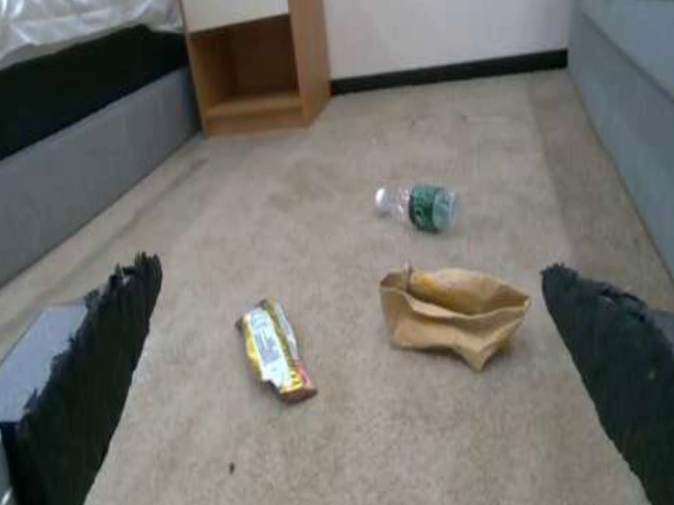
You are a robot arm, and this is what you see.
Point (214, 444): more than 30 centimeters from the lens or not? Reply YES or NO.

YES

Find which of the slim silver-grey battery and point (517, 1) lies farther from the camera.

Not in the image

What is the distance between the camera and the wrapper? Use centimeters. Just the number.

62.7

